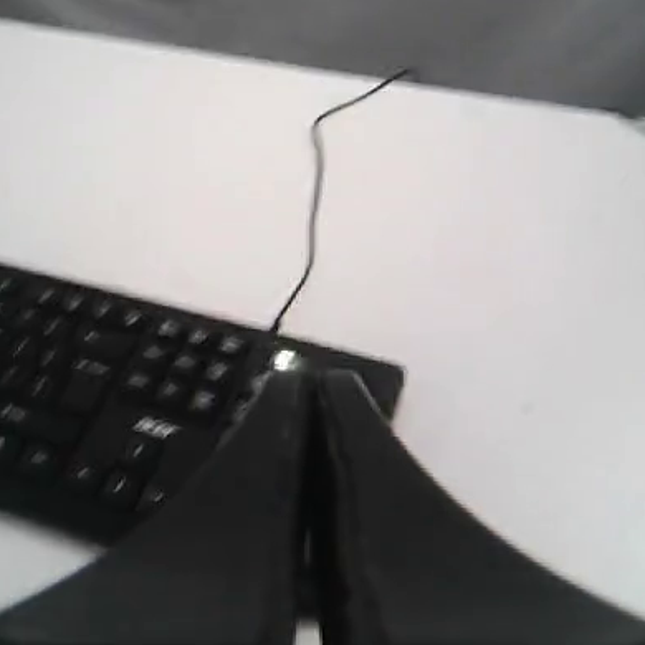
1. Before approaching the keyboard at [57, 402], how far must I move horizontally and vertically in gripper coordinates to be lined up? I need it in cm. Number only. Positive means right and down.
-12.6, 15.4
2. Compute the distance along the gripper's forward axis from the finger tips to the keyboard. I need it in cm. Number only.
27.3
